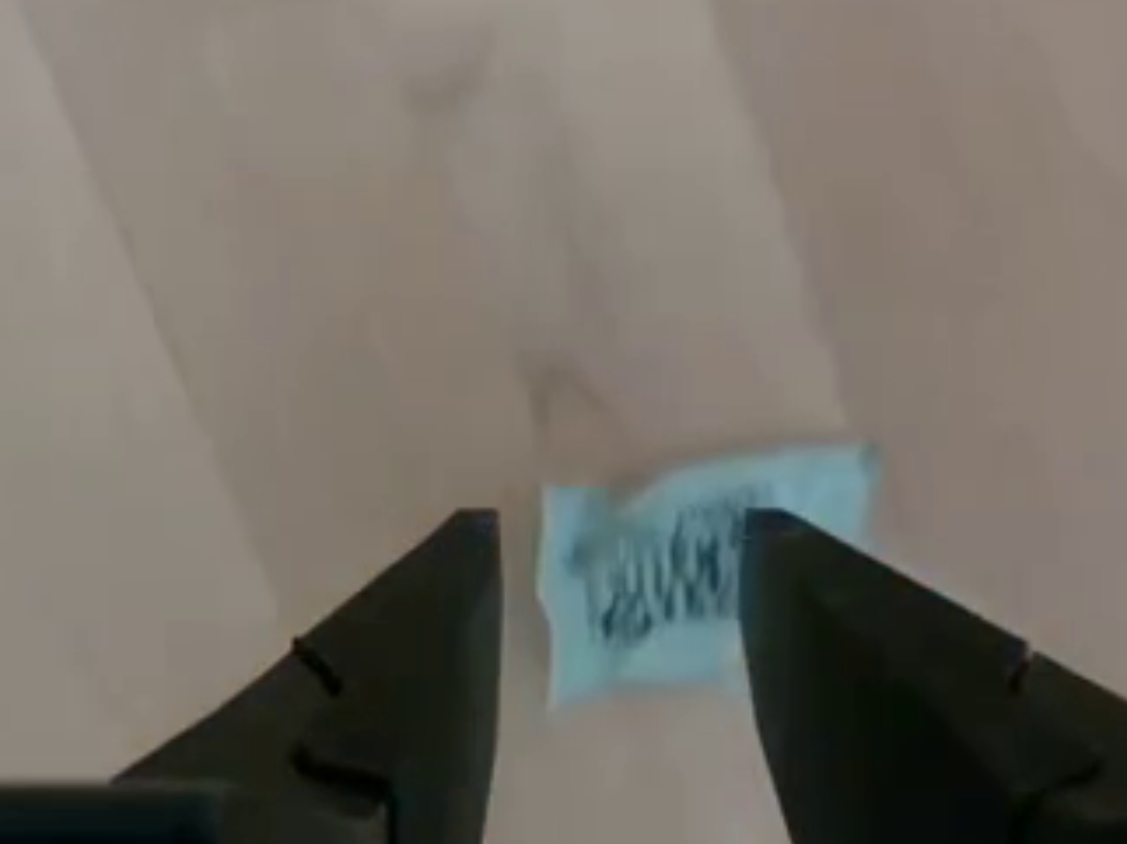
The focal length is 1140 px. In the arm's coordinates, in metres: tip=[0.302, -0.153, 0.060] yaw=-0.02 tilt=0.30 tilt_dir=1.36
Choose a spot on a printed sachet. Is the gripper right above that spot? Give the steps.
Printed sachet: pixel (694, 565)
Spot straight below the gripper: (554, 456)
Offset right in the picture ≈ 0.022 m
Offset up in the picture ≈ -0.017 m
Picture right, in the arm's axes = (cos(yaw), sin(yaw)) = (cos(-0.02), sin(-0.02)) = (1.000, -0.020)
Picture up, in the arm's axes = (-sin(yaw), cos(yaw)) = (0.020, 1.000)
Move = offset right × picture right + offset up × picture up = 0.022 × (1.000, -0.020) + (-0.017) × (0.020, 1.000) = (0.022, -0.017) m
Target = tip + move = (0.302, -0.153) + (0.022, -0.017) = (0.324, -0.170) m
Length of the move = √(0.022² + (-0.017)²) = 0.028 m
Lined up (within 0.02 m)? 0.028 ≥ 0.02, so no
